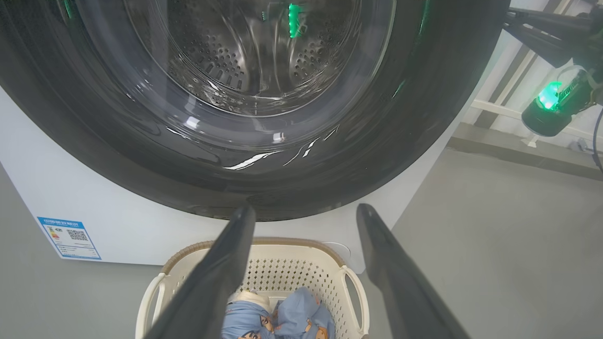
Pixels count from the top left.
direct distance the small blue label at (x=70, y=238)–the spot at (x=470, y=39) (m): 0.601
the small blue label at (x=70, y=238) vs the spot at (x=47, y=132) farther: small blue label at (x=70, y=238)
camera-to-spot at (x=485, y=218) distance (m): 0.831
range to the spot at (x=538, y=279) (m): 0.664
